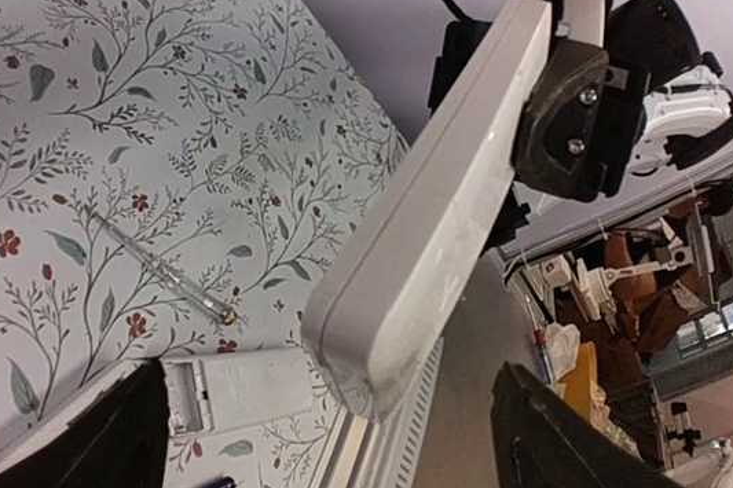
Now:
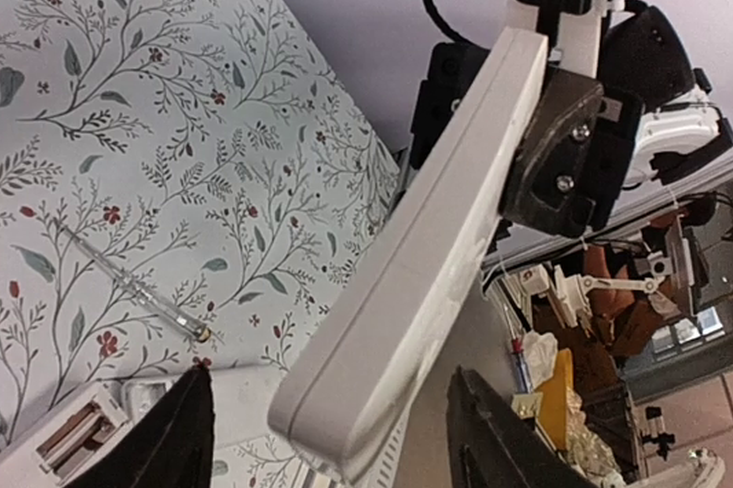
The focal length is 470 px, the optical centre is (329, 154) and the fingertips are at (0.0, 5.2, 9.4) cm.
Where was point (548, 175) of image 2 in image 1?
[558, 137]
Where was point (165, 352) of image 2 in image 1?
[192, 334]
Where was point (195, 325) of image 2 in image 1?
[222, 307]
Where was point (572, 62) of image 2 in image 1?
[579, 34]
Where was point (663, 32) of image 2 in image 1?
[668, 8]
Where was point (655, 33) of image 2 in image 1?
[660, 9]
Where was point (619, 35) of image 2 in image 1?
[625, 13]
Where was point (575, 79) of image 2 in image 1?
[581, 46]
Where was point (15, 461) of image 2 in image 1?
[45, 435]
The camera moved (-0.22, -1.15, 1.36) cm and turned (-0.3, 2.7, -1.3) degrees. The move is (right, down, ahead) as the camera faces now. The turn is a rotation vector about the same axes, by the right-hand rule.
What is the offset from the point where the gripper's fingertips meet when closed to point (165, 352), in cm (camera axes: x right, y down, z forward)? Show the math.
Same point in image 1: (192, 334)
Lens distortion: too large to triangulate
Estimated depth ≈ 28.0 cm
Right of the camera ≈ -10.9 cm
Down from the camera ≈ 13.2 cm
Offset = (right, down, depth) − fingertips = (-10.9, 13.2, 28.0) − (0.0, 5.2, 9.4) = (-10.9, 8.0, 18.6) cm
Would the fingertips close on that exact spot? no
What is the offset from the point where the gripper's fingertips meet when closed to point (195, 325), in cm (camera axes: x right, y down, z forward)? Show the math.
Same point in image 1: (222, 307)
Lens distortion: too large to triangulate
Estimated depth ≈ 29.7 cm
Right of the camera ≈ -9.1 cm
Down from the camera ≈ 11.6 cm
Offset = (right, down, depth) − fingertips = (-9.1, 11.6, 29.7) − (0.0, 5.2, 9.4) = (-9.1, 6.4, 20.3) cm
Would the fingertips close on that exact spot? no
